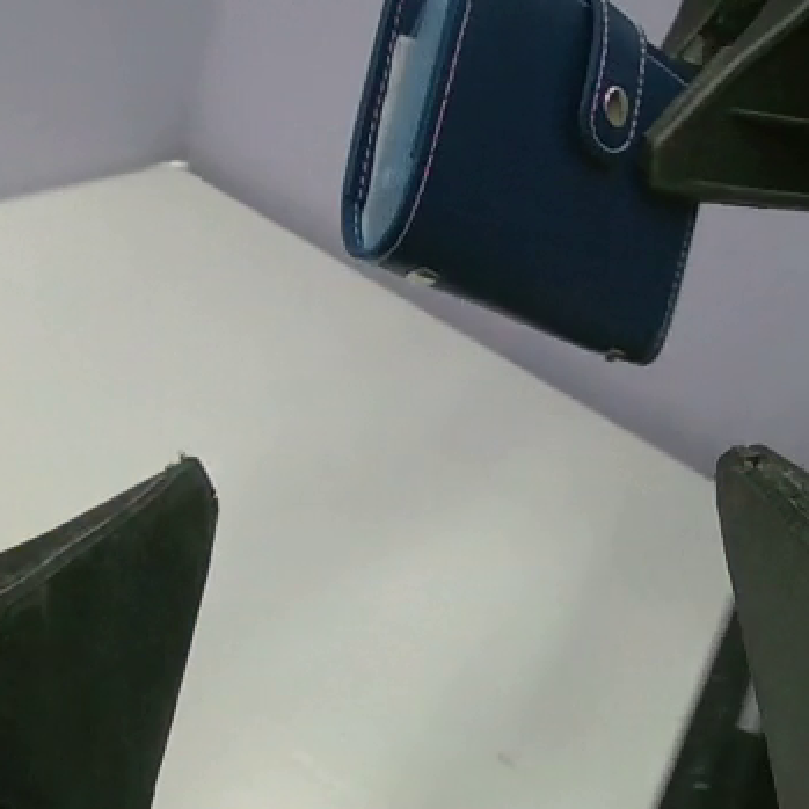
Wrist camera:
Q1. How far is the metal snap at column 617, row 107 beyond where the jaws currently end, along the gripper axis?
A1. Approximately 10.8 centimetres.

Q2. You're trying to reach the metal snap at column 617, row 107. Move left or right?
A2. Right.

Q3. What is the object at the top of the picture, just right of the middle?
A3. It looks like a small wallet or card holder with a strap closure.

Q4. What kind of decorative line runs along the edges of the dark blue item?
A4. Pale, dashed-looking stitching runs along its edges.

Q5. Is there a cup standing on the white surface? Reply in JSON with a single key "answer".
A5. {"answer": "no"}

